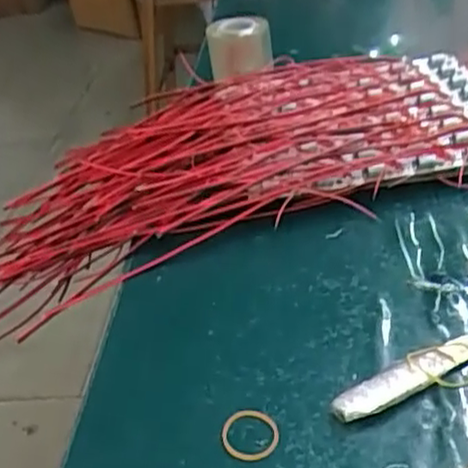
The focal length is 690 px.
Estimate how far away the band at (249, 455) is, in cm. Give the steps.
Opposite edges: (220, 435), (279, 435)
Physical span ≈ 3.1 cm
Span in the image = 279 − 220 = 59 px
Distance = focal length × physical span ÷ span in the image = 690 × 3.1 ÷ 59 = 36.3 cm
